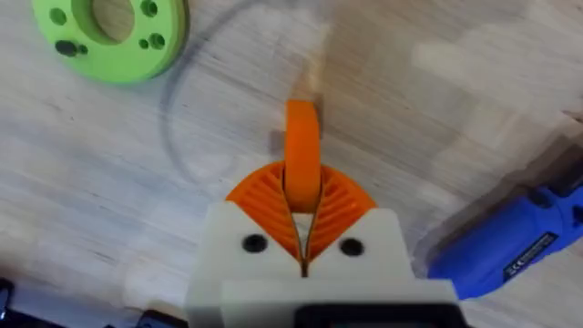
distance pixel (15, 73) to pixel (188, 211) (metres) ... 0.159
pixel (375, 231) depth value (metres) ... 0.149
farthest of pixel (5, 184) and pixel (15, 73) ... pixel (5, 184)
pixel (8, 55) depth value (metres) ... 0.234
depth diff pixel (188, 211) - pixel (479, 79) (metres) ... 0.048
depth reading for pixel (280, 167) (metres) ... 0.185
